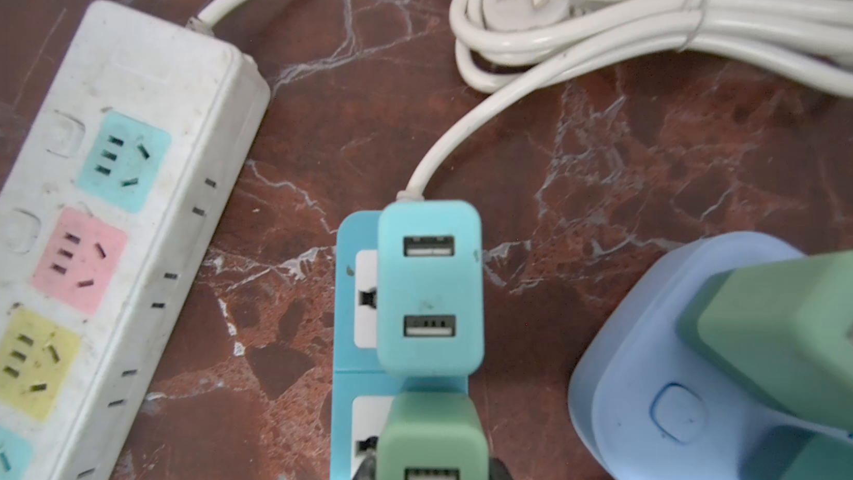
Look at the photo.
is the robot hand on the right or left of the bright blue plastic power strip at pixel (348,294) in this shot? Right.
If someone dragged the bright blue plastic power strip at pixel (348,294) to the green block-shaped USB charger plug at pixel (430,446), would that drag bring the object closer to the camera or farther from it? Closer.
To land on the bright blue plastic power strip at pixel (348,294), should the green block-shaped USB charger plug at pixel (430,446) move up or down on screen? Up.
